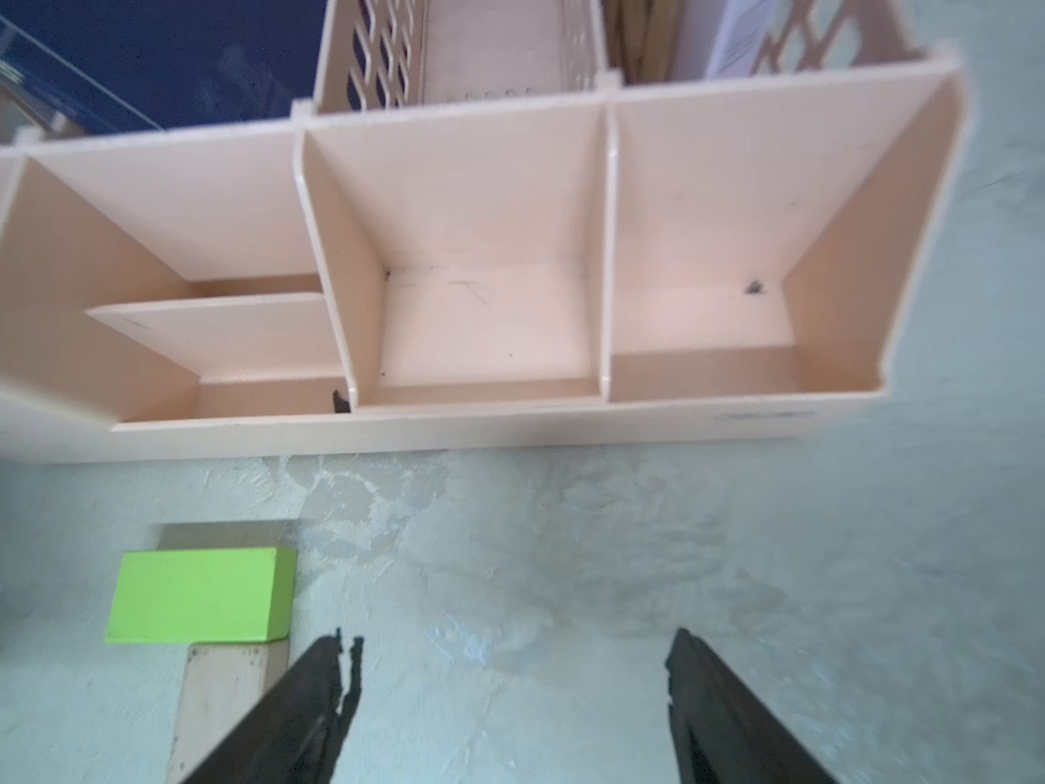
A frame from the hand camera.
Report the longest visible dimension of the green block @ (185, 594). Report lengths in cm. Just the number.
6.4
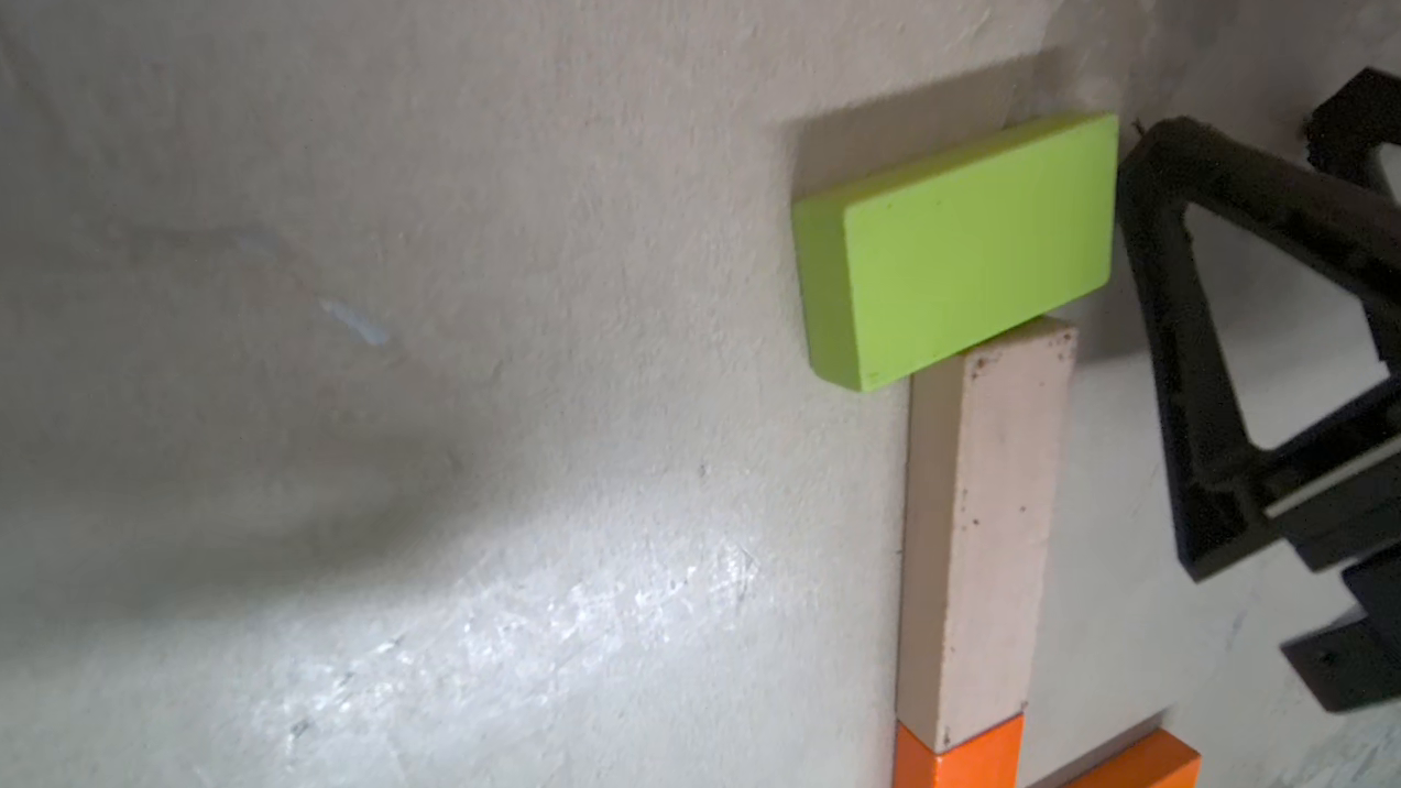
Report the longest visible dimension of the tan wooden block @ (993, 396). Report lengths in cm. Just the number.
8.7
